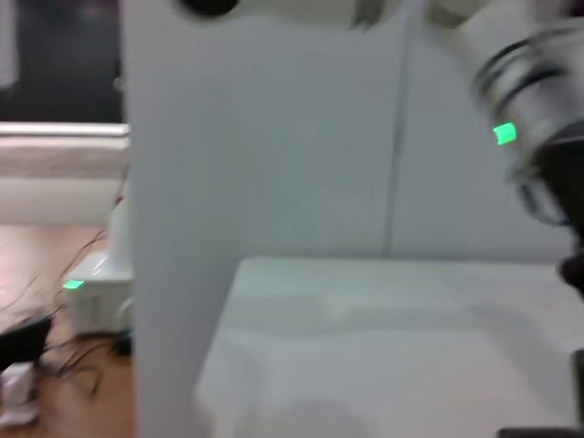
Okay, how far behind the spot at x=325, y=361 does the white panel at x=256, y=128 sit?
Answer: 0.9 ft
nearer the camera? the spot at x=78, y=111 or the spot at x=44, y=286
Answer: the spot at x=44, y=286
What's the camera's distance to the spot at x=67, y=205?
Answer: 14.7 ft
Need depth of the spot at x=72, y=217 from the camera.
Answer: 13.8 ft
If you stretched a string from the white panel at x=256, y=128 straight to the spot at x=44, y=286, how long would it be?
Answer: 8.4 ft
